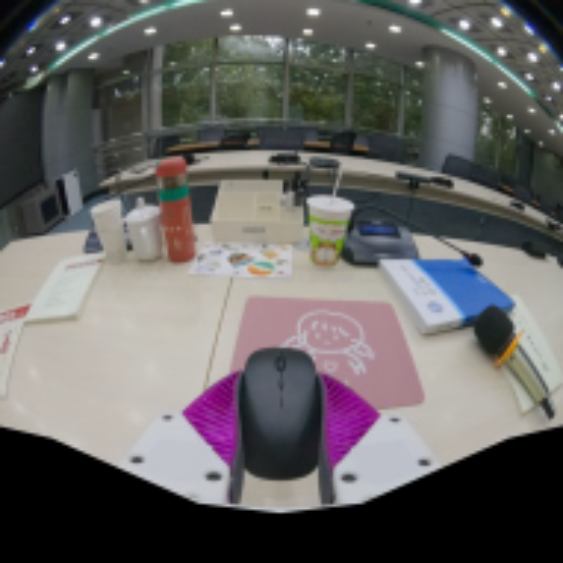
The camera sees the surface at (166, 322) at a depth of 39 centimetres.
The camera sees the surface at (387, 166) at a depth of 190 centimetres.
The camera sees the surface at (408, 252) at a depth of 56 centimetres.
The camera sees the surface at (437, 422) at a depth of 24 centimetres.
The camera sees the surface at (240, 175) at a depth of 155 centimetres.
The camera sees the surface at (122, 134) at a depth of 370 centimetres.
